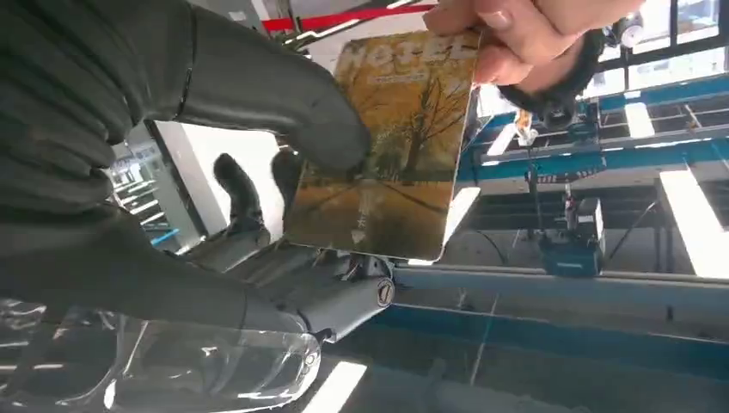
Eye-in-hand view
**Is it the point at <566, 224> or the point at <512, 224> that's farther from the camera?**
The point at <512, 224> is further.

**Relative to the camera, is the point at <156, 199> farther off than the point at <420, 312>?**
yes

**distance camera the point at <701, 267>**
It's 5.8 ft away.

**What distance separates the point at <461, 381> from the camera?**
That's 6.4 ft.

